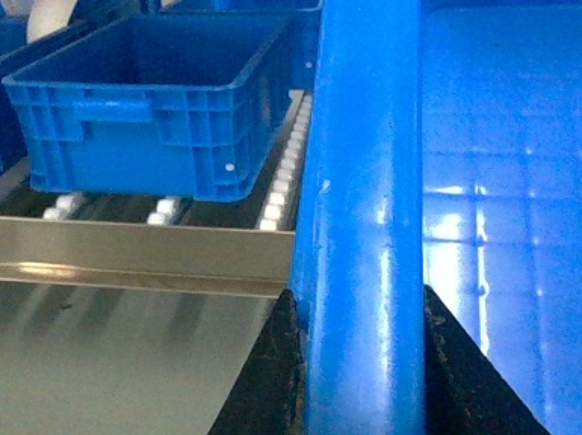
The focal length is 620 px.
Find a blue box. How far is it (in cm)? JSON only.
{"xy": [150, 112], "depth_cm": 73.0}
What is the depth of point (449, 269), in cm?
24.4
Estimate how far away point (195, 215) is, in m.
0.854
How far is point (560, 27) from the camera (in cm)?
30.0
